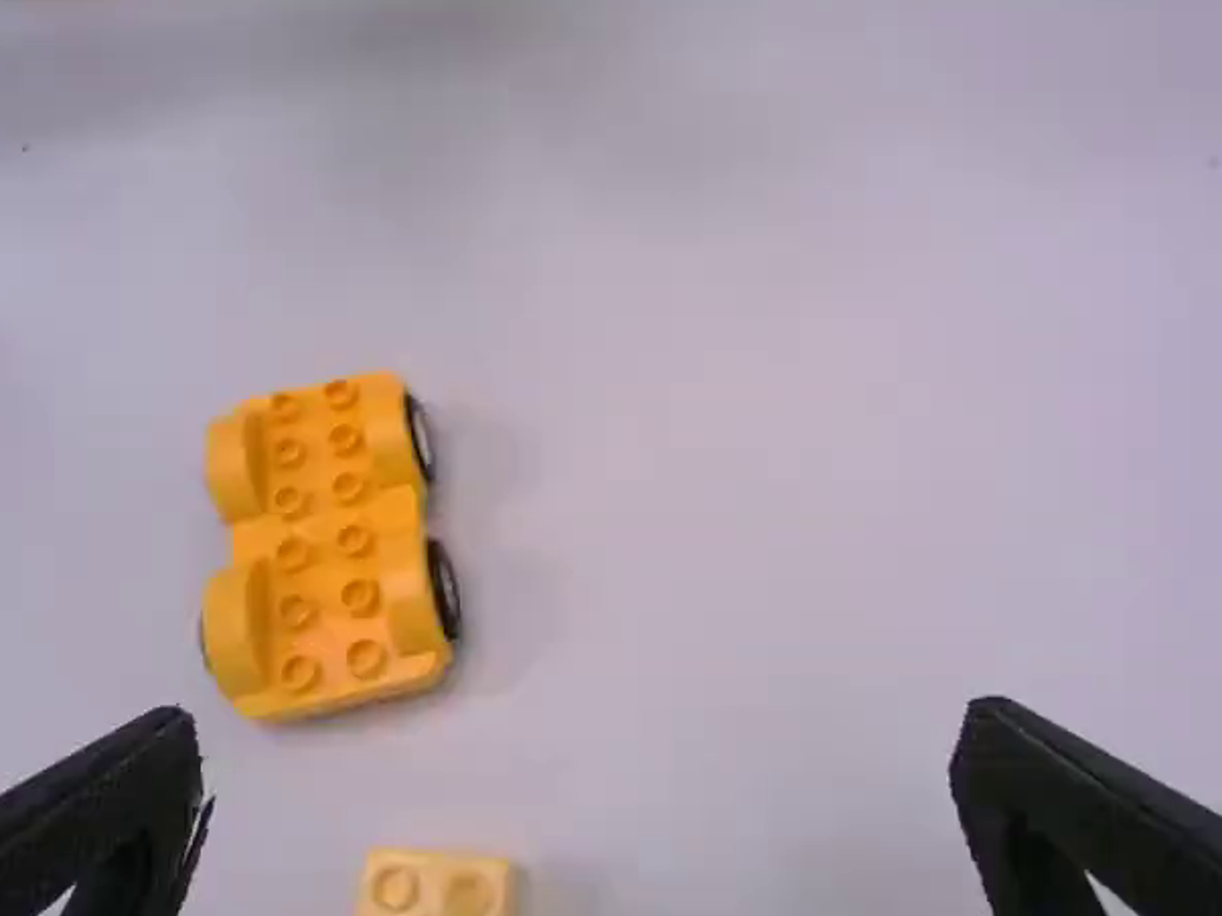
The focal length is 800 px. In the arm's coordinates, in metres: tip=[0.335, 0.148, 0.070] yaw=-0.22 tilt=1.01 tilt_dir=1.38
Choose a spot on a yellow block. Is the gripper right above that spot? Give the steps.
Yellow block: at (434, 892)
Where the gripper would land: (601, 849)
Gap right in the picture ~ -0.035 m
Gap up in the picture ~ -0.010 m
Picture right, in the arm's axes = (cos(yaw), sin(yaw)) = (cos(-0.22), sin(-0.22)) = (0.976, -0.218)
Picture up, in the arm's axes = (-sin(yaw), cos(yaw)) = (0.218, 0.976)
Move = gap right * picture right + gap up * picture up = -0.035 * (0.976, -0.218) + (-0.010) * (0.218, 0.976) = (-0.036, -0.002) m
Goal = tip + move = (0.335, 0.148) + (-0.036, -0.002) = (0.299, 0.146) m
Distance to move = sqrt((-0.036)**2 + (-0.002)**2) = 0.036 m
Lined up (within 0.02 m)? 0.036 >= 0.02, so no
